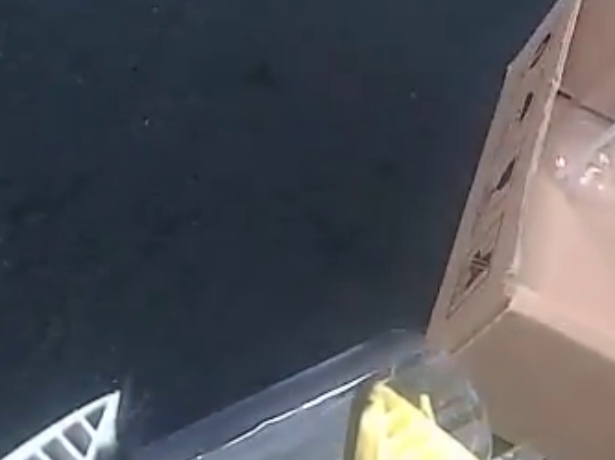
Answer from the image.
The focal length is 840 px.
What depth would a depth sensor at the camera report for the spot at pixel 84,248? (in metres) 0.22 metres
Which of the spot at pixel 87,237 or the spot at pixel 309,45 is the shorter distance from the camera? the spot at pixel 87,237
Estimate depth: the spot at pixel 327,93. (in metres) 0.29 metres
Is the distance from the camera to the spot at pixel 608,241 smaller than the distance from the camera to the spot at pixel 130,353? no
Looking at this photo, what's the depth of the spot at pixel 156,316? (in metres) 0.22 metres
How far does the spot at pixel 608,241 sit from the spot at pixel 130,353? (in metres) 0.17 metres
